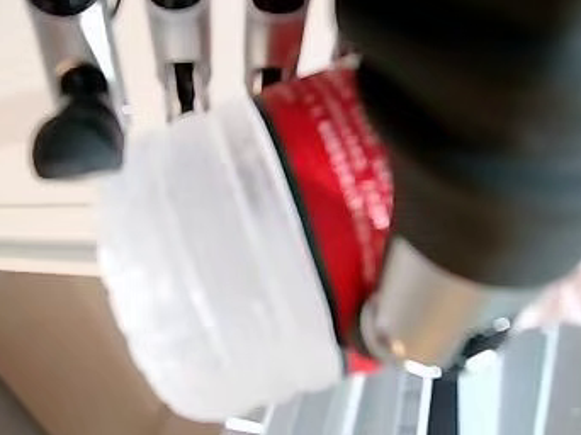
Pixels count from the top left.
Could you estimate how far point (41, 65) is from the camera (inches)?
16.2 inches
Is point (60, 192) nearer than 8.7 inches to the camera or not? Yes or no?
no
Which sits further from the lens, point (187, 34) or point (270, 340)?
point (187, 34)
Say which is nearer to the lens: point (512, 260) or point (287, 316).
point (512, 260)
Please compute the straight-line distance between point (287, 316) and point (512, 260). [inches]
2.1 inches
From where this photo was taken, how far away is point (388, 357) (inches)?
4.3 inches
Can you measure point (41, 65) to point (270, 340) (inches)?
14.9 inches
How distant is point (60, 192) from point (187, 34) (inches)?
15.5 inches
